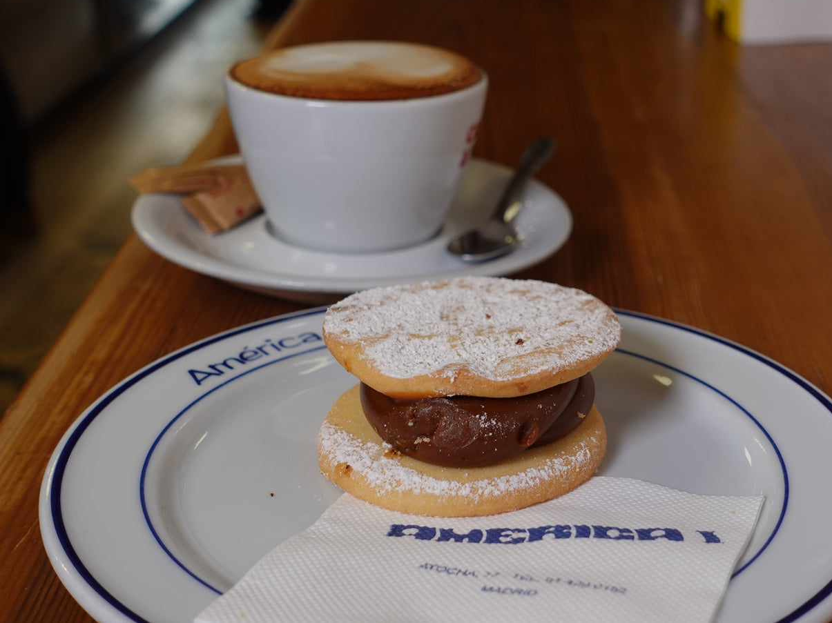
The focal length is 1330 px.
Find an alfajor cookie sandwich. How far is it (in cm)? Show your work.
Location: (465, 394)
Edge pixels: (324, 423), (618, 343)
Apparent size = sqrt((618 - 324)^2 + (423 - 343)^2) = 305 px
True size ≈ 7.4 cm
Distance = focal length * true size / apparent size = 1330 * 7.4 / 305 = 32.3 cm
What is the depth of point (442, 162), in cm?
44.0
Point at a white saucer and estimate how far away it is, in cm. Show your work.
Location: (350, 270)
Edge pixels: (156, 252), (569, 231)
Apparent size = sqrt((569 - 156)^2 + (252 - 231)^2) = 414 px
True size ≈ 13.8 cm
Distance = focal length * true size / apparent size = 1330 * 13.8 / 414 = 44.3 cm
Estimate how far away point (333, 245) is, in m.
0.451
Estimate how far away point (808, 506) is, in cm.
29.9
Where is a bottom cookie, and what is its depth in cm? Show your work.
Location: (452, 483)
Edge pixels: (318, 459), (592, 475)
Apparent size = sqrt((592 - 318)^2 + (475 - 459)^2) = 274 px
True size ≈ 6.6 cm
Distance = focal length * true size / apparent size = 1330 * 6.6 / 274 = 32.0 cm
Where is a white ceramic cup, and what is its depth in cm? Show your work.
Location: (355, 162)
Edge pixels: (246, 162), (465, 164)
Apparent size = sqrt((465 - 246)^2 + (164 - 162)^2) = 219 px
True size ≈ 7.1 cm
Distance = focal length * true size / apparent size = 1330 * 7.1 / 219 = 43.1 cm
